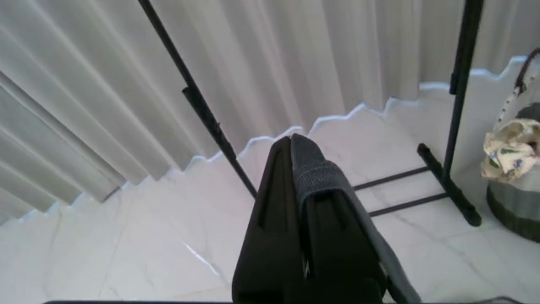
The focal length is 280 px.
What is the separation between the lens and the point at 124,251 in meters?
1.37

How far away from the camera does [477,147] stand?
1.16 meters

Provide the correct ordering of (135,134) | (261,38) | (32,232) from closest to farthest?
(261,38)
(135,134)
(32,232)

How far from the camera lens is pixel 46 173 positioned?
5.244 feet

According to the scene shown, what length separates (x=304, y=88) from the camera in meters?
1.41

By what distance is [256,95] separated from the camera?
4.630 feet

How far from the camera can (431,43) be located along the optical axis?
1290 millimetres

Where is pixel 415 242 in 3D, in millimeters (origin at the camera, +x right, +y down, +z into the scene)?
(517, 323, 975)

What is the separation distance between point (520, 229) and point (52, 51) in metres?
1.84

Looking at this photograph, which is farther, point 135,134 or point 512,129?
point 135,134

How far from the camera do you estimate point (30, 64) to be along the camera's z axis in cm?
116.6

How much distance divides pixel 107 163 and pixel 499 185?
177.5cm

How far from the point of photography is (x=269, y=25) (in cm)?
116.8

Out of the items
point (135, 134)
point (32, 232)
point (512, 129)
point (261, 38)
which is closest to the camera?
point (512, 129)

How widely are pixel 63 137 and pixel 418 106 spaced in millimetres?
1866

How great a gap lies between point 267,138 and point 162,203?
2.282 feet

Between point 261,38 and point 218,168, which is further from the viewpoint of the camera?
point 218,168

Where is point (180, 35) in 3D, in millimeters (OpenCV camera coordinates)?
(-380, -493, 1167)

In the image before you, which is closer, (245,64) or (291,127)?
(245,64)

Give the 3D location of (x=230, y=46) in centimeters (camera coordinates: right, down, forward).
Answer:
(-17.5, -46.8, 122.9)

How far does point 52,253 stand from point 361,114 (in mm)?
1891

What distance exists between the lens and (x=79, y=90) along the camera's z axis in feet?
4.16

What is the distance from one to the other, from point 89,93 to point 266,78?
0.84 m
